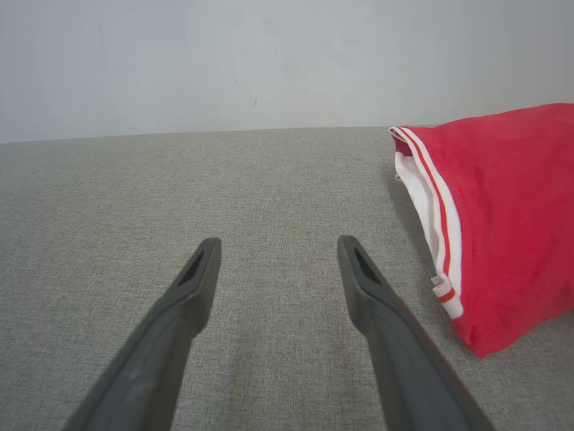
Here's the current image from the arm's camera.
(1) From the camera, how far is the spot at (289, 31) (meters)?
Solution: 0.474
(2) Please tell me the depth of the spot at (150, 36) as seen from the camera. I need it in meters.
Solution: 0.499
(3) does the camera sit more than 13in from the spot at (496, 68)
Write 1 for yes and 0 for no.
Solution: 1
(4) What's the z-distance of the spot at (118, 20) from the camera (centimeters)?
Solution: 48.9
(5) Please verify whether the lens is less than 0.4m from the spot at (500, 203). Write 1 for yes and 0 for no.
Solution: 1
